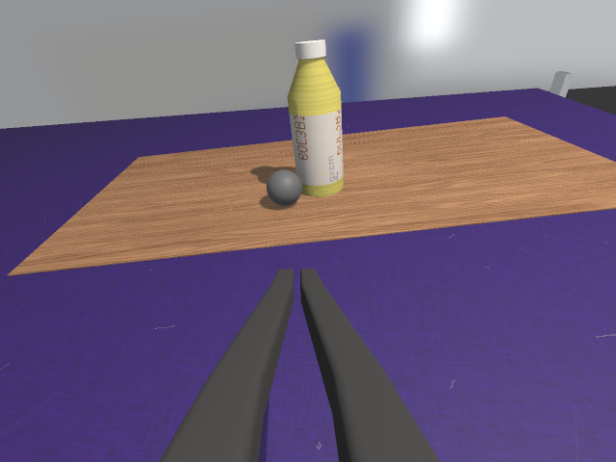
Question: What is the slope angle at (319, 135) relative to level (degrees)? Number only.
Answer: 90

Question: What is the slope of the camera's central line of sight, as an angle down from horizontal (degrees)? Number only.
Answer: 34

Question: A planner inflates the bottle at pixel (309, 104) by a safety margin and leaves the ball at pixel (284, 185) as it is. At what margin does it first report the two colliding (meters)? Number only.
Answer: 0.007

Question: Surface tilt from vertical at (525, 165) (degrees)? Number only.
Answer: 90

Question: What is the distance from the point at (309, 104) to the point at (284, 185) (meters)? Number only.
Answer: 0.084

